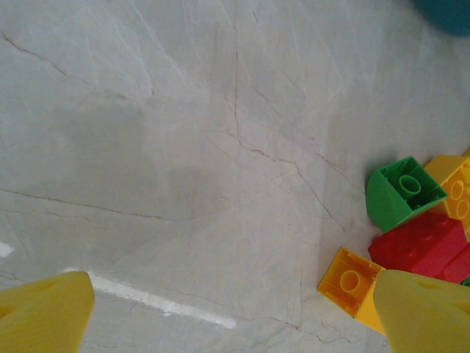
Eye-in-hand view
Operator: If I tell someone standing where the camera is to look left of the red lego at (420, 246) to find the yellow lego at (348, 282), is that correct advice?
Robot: yes
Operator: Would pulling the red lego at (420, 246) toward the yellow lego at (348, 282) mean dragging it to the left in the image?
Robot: yes
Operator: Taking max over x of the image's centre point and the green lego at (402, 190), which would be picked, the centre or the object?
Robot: the object
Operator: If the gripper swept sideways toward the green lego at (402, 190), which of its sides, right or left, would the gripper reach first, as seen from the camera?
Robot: left
